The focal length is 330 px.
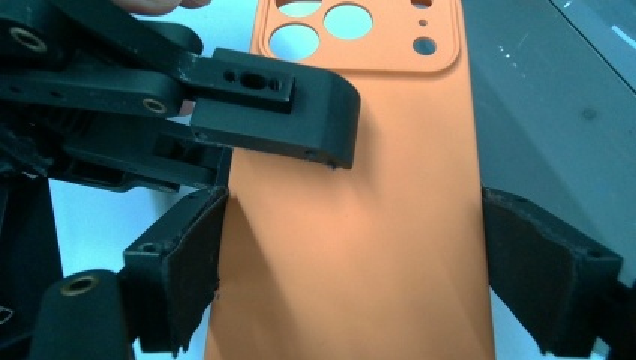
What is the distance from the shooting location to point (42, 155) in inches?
4.27

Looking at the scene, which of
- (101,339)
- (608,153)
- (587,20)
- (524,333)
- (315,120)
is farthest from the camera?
(587,20)

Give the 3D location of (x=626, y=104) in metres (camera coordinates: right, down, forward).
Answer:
(0.184, -0.045, 0.194)

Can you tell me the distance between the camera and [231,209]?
0.271ft

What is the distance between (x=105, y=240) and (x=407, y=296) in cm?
18.1

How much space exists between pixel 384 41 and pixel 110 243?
0.599ft

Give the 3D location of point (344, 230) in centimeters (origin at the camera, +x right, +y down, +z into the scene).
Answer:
(0.7, 1.2, 8.0)

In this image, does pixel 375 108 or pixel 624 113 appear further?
pixel 624 113

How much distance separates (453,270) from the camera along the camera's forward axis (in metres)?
0.077

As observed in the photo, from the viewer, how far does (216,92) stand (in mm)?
71

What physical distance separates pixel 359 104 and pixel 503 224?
0.044 m

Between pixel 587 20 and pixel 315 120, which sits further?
pixel 587 20

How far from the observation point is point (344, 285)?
0.252 ft

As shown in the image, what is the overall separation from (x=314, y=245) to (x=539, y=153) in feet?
0.559

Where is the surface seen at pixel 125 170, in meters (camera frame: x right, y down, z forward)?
(-0.070, -0.003, 0.118)

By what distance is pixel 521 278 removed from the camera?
7.0 centimetres

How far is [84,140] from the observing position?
0.111m

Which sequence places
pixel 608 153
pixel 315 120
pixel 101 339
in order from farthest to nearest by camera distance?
pixel 608 153 > pixel 315 120 > pixel 101 339

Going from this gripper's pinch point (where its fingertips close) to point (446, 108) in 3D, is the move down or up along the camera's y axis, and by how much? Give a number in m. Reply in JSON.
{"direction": "up", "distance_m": 0.026}

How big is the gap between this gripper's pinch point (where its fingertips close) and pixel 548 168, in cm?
14.2

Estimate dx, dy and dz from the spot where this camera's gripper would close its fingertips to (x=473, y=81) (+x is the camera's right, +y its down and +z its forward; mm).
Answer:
(89, -68, 92)

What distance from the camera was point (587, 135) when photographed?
0.618 ft

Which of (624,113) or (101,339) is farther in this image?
(624,113)

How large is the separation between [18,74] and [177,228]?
0.045m

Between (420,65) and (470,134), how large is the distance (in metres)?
0.023

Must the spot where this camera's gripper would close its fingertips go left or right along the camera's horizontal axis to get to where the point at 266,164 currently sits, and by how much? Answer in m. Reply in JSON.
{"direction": "left", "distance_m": 0.022}

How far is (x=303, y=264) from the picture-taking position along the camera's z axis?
7.8 cm
